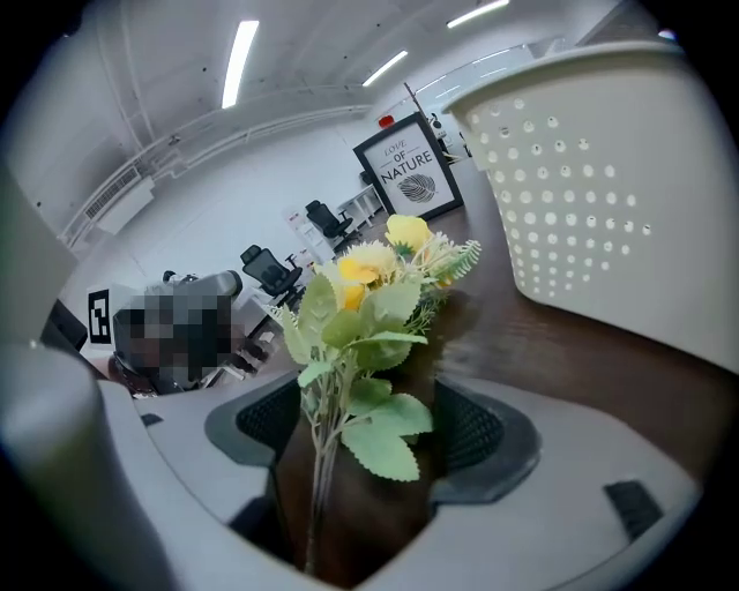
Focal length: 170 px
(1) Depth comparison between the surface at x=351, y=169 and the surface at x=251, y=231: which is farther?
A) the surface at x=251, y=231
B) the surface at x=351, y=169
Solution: B
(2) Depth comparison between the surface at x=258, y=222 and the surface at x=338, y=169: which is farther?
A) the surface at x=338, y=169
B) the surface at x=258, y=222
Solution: A
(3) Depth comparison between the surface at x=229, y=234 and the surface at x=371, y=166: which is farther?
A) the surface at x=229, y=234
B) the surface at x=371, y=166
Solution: A
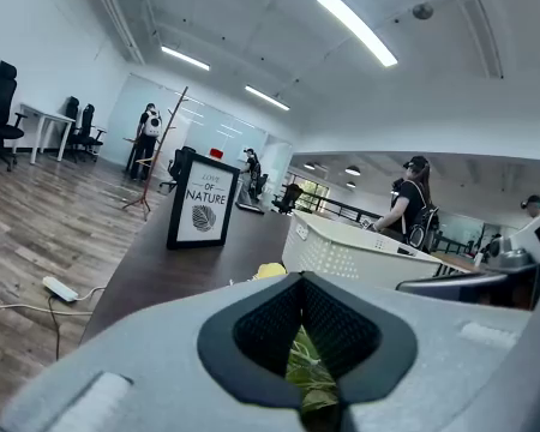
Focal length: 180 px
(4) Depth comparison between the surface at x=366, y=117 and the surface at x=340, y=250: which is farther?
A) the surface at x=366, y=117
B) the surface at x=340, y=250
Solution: A
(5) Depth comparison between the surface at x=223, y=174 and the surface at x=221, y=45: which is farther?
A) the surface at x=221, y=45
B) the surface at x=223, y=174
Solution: A
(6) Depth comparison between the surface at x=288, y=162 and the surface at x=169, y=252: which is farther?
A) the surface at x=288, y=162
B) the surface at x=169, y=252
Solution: A
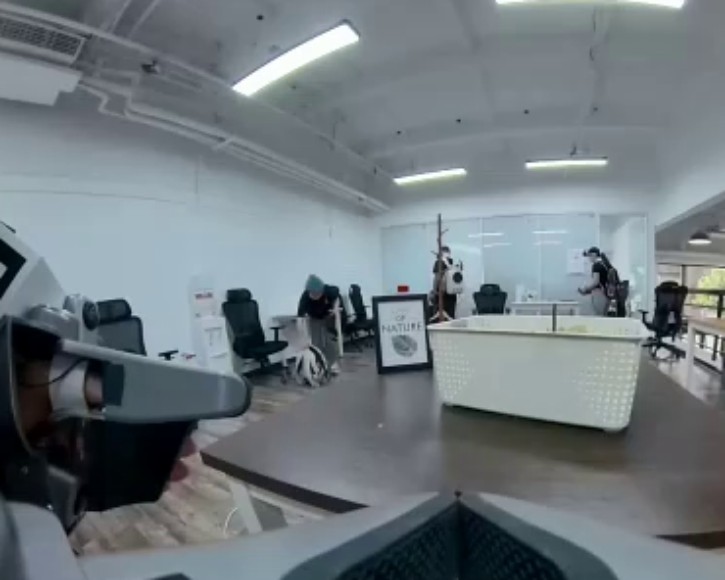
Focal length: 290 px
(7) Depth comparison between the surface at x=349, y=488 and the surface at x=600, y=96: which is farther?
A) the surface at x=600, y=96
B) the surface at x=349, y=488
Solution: A
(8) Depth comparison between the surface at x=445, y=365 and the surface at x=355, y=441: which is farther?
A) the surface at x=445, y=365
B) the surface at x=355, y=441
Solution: A
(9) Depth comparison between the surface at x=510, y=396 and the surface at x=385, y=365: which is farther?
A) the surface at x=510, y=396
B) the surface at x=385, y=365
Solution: B
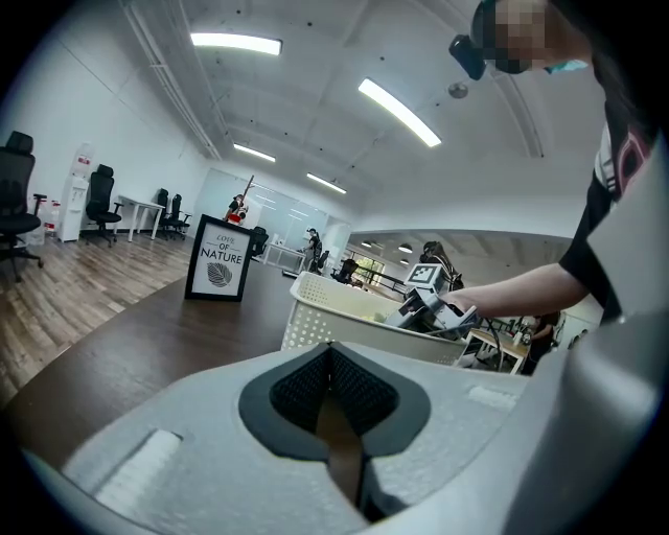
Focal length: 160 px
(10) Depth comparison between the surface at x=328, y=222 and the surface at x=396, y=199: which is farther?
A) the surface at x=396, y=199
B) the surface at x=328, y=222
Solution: B
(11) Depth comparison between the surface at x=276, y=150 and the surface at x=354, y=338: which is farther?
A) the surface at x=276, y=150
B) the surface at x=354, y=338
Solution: A
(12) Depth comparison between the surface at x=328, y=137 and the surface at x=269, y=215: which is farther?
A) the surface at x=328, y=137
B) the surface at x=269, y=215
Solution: B
